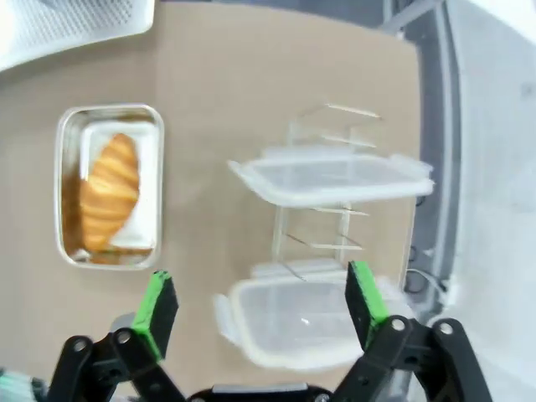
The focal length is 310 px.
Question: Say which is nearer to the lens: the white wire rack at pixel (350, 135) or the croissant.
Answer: The croissant

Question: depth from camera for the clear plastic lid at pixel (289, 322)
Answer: 0.313m

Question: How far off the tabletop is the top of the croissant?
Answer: 0.050m

